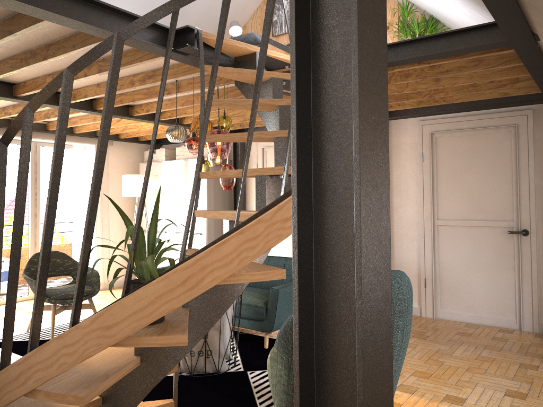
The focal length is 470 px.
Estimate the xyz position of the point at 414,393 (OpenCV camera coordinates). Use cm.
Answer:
(102, 150, 335)

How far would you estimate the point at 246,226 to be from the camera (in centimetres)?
185

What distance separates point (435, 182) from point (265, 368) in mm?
2943

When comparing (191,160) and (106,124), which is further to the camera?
(191,160)

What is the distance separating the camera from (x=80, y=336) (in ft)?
5.83

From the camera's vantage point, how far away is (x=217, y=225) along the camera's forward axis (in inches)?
275

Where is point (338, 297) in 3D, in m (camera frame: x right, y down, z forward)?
(0.12, 0.21, 0.87)

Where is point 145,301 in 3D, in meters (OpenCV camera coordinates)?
(-0.47, 0.44, 1.76)

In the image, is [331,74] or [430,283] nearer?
[331,74]

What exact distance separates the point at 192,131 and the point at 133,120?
5.57ft

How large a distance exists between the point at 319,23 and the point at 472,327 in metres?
4.96

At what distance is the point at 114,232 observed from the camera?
24.7ft

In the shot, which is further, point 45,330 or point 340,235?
point 45,330

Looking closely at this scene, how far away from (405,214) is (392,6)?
2.56 meters

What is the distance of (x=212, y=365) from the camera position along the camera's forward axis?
3.73 m

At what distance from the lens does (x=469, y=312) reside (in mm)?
5219

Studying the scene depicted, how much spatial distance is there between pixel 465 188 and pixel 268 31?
400 centimetres

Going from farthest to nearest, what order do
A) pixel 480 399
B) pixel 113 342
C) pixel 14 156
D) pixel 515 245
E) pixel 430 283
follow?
pixel 14 156, pixel 430 283, pixel 515 245, pixel 480 399, pixel 113 342

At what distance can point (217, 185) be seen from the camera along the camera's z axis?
275 inches

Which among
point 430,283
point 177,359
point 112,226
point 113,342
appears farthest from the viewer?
point 112,226

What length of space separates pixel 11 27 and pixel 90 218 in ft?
5.25

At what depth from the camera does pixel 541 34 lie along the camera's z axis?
2742mm

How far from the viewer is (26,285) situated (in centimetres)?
661
